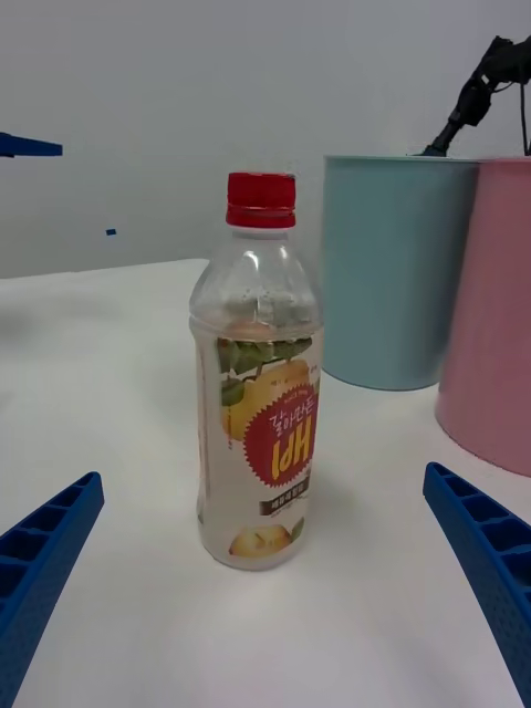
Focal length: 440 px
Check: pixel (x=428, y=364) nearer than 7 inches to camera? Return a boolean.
False
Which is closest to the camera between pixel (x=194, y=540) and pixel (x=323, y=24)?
Of pixel (x=194, y=540) and pixel (x=323, y=24), the shallower in depth is pixel (x=194, y=540).
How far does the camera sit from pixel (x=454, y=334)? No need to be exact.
The scene depth at pixel (x=454, y=334) is 14 inches.
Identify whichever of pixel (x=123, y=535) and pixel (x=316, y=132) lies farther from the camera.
Between pixel (x=123, y=535) and pixel (x=316, y=132), the more distant from the lens is pixel (x=316, y=132).
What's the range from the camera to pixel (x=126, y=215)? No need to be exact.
The scene depth at pixel (x=126, y=215) is 54 inches.
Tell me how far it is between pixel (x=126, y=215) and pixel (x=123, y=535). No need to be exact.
Pixel (x=126, y=215) and pixel (x=123, y=535) are 51 inches apart.
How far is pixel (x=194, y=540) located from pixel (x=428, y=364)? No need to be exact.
The estimated distance from pixel (x=428, y=364) to pixel (x=194, y=540) is 12 inches.
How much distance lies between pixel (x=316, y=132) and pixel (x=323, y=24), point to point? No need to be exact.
A straight line from pixel (x=316, y=132) to pixel (x=323, y=24) would be 14 inches long.
